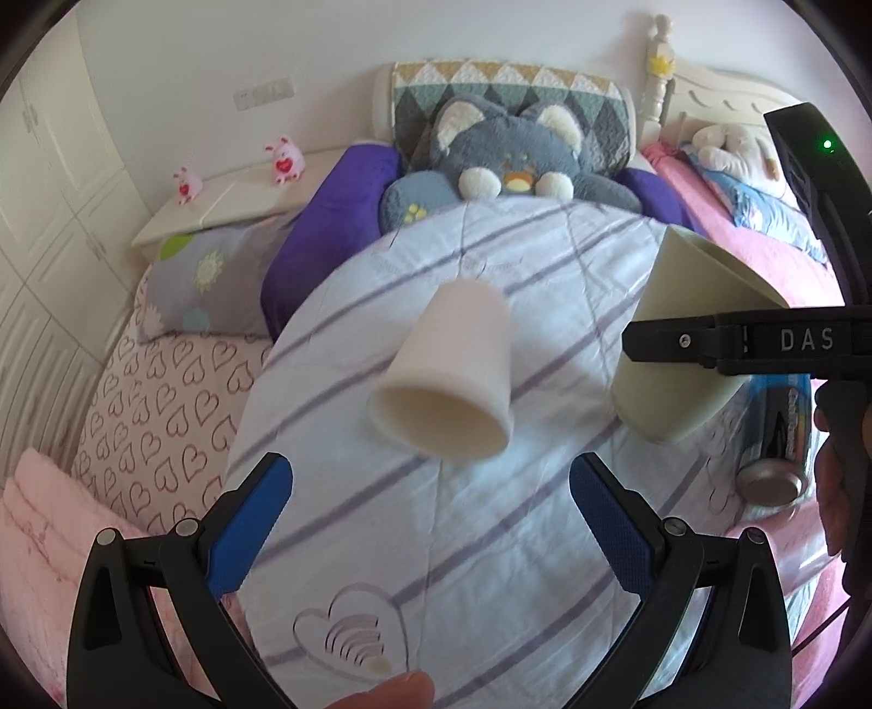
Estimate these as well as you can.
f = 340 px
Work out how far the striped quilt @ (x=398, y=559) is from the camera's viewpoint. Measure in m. ~0.159 metres.
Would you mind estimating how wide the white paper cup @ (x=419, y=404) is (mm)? ~57 millimetres.
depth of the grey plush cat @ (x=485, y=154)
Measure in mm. ~674 millimetres.
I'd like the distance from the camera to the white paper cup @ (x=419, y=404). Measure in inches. ~6.9 inches.
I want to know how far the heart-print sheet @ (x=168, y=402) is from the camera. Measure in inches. ~28.3 inches.
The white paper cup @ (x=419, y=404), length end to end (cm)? ~10.7 centimetres.
